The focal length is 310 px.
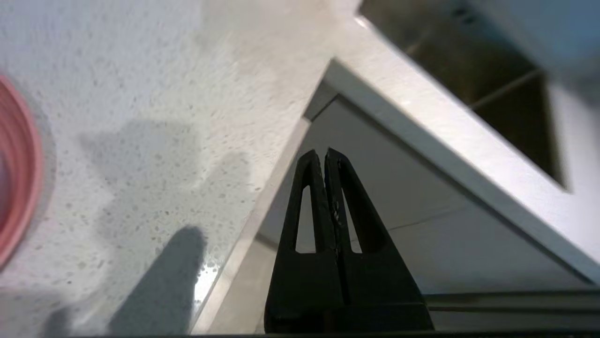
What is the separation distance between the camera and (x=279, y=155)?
0.25m

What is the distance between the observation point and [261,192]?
0.23m
